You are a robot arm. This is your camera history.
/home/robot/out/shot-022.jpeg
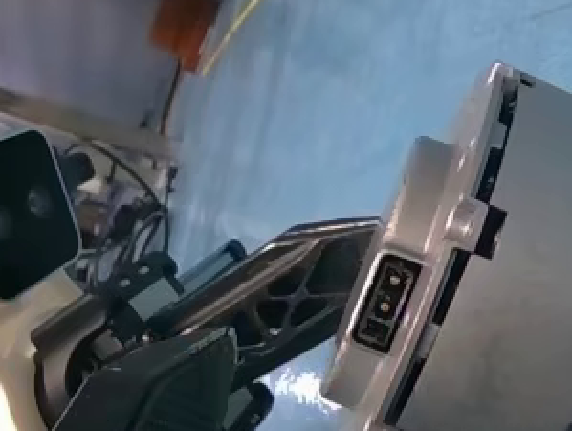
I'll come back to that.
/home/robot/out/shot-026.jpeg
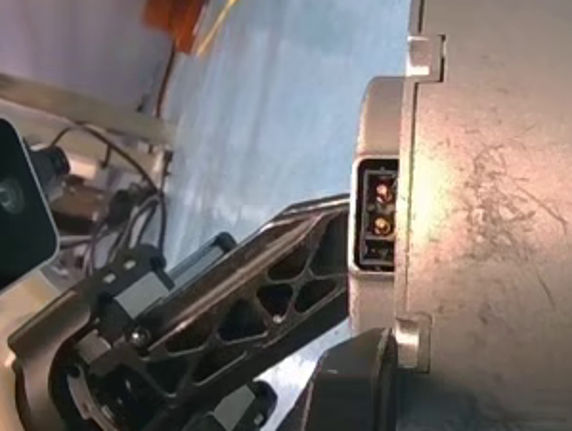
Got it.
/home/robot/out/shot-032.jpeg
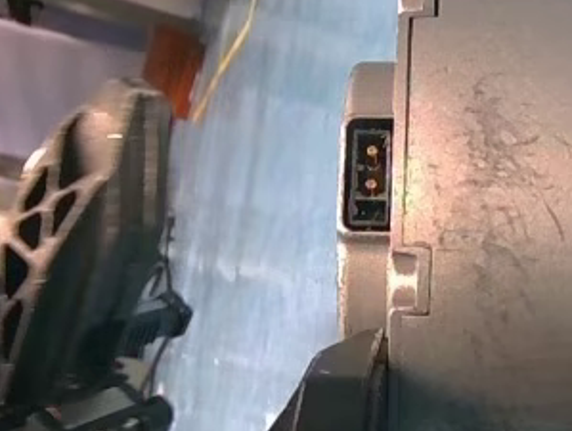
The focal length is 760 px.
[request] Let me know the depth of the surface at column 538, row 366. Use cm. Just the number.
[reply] 8.5
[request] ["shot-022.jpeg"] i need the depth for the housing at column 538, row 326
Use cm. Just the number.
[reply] 11.0
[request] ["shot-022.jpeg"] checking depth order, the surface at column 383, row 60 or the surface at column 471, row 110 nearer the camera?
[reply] surface at column 471, row 110
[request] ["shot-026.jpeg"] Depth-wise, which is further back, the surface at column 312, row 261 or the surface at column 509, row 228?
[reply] surface at column 312, row 261
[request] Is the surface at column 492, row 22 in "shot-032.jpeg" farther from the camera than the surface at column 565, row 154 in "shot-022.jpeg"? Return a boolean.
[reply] False
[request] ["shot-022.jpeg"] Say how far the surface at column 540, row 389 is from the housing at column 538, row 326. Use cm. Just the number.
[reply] 1.0
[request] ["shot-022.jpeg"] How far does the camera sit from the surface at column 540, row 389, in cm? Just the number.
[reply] 11.1
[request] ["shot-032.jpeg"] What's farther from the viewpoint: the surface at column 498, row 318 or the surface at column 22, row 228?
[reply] surface at column 22, row 228
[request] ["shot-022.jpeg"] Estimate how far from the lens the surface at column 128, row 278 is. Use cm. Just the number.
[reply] 21.3
